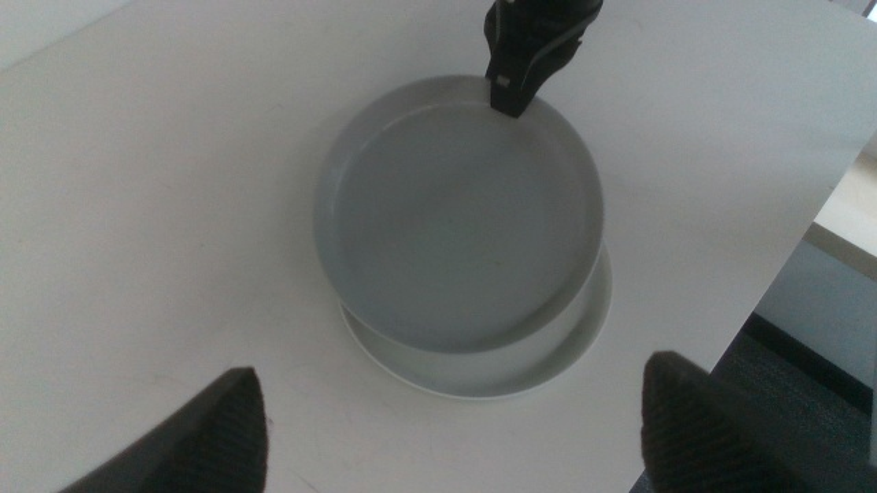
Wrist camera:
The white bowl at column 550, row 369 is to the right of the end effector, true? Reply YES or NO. YES
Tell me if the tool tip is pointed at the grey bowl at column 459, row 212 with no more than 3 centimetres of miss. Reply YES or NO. NO
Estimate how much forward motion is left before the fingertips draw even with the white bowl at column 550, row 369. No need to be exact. About 23 centimetres, forward only.
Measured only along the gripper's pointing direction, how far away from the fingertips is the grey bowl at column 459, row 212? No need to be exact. 30 centimetres from the fingertips.
